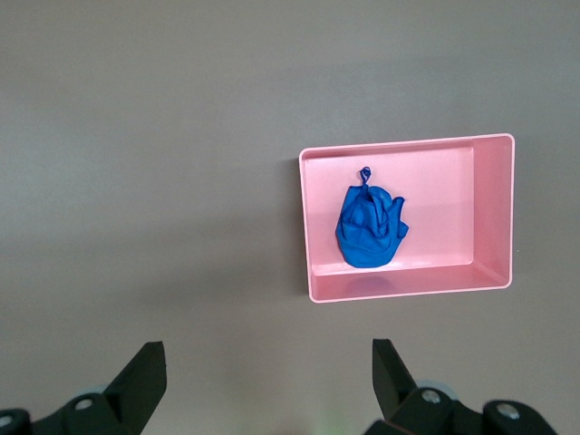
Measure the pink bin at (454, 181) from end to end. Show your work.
True size: about 33.3 cm
Endpoints: (305, 226), (512, 210)
Apparent size = sqrt((512 - 305)^2 + (226 - 210)^2) = 208 px
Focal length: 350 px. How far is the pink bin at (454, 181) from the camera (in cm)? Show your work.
Depth = focal length * true size / apparent size = 350 * 33.3 / 208 = 56.0 cm
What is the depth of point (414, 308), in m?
0.656
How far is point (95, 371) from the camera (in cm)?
68.1
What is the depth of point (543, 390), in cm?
68.2
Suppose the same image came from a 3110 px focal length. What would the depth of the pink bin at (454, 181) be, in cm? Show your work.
Depth = focal length * true size / apparent size = 3110 * 33.3 / 208 = 497.9 cm
